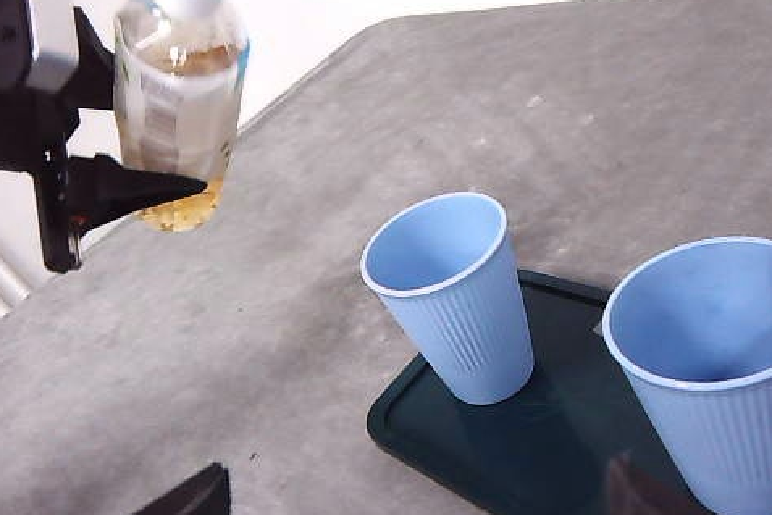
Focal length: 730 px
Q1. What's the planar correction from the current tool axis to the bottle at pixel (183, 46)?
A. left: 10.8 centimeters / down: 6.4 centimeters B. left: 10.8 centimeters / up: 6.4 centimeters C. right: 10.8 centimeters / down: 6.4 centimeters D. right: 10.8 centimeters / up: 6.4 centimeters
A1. B

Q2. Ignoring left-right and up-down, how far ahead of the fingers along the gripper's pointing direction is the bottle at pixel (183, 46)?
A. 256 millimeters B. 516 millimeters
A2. A

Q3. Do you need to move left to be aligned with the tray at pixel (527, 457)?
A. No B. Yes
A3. A

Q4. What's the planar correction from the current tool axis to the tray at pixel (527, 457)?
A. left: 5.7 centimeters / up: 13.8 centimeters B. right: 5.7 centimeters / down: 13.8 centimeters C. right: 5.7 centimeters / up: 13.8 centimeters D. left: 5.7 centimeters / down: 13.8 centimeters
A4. B

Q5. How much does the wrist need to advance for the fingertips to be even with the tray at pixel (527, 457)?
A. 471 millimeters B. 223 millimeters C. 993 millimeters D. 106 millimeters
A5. B

